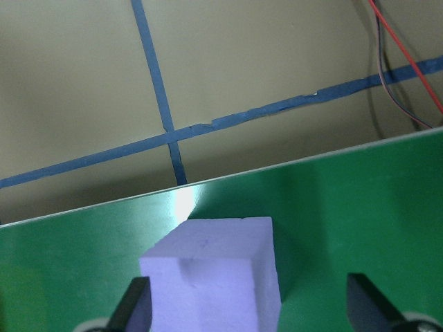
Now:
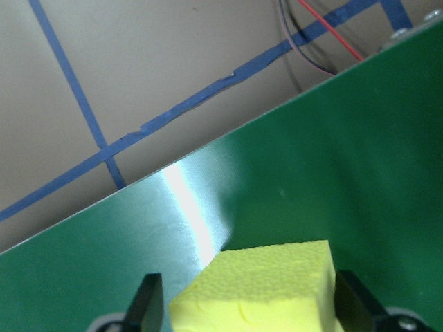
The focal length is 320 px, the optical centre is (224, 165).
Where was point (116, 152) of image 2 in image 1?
[182, 138]
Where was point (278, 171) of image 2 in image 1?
[365, 199]
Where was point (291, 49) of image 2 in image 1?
[379, 84]
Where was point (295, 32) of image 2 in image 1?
[385, 70]
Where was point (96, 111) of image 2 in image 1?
[170, 96]
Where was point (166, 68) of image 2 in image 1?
[251, 72]
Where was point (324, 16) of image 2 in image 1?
[416, 63]
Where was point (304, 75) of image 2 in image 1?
[383, 111]
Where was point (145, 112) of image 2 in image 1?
[220, 108]
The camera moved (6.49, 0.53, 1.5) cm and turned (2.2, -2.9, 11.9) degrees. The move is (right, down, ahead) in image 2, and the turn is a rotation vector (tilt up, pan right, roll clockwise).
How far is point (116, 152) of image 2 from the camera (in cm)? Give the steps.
Same point in image 1: (182, 138)
Lens distortion: small
Corrected for the turn = (182, 138) rotated by (-2.2, 2.9, -11.9) degrees = (195, 158)
Disparity in x = 195 - 116 = 79 px
Pixels from centre = 195 - 224 = -29 px
Depth = (focal length · move right - pixels from centre · move ahead) / disparity = (320 · 6.49 - (-29) · 1.5) / 79 = (2076.8 - (-43.5)) / 79 = 2120.3 / 79 = 26.8 cm
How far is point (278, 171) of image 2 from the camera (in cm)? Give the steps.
Same point in image 1: (365, 199)
Lens distortion: small
Corrected for the turn = (365, 199) rotated by (-2.2, 2.9, -11.9) degrees = (391, 180)
Disparity in x = 391 - 278 = 113 px
Pixels from centre = 391 - 224 = 167 px
Depth = (focal length · move right - pixels from centre · move ahead) / disparity = (320 · 6.49 - 167 · 1.5) / 113 = (2076.8 - 250.5) / 113 = 1826.3 / 113 = 16.2 cm
